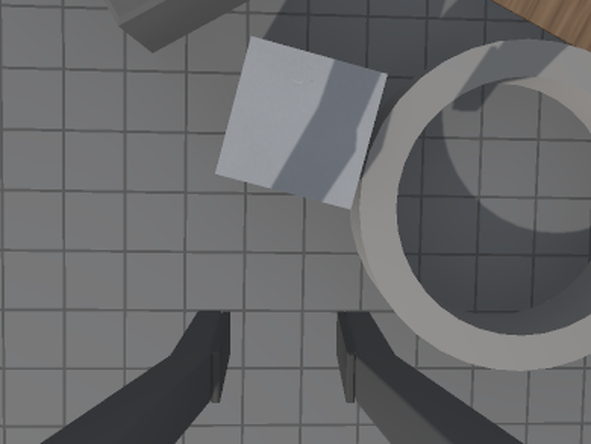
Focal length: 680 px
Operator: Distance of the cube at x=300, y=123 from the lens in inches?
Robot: Around 7.0 inches.
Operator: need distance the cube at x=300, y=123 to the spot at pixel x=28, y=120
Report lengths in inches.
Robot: Around 3.6 inches.
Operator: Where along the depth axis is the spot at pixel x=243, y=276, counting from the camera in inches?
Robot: Around 8.7 inches.
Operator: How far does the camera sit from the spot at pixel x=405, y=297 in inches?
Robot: Around 7.8 inches.
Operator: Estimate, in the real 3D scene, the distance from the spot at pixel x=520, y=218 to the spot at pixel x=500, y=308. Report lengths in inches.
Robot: Around 1.2 inches.
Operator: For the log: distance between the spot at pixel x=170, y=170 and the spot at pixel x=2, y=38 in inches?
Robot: Around 2.6 inches.
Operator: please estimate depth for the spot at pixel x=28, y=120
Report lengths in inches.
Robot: Around 8.3 inches.
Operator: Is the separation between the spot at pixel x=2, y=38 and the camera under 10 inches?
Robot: Yes.
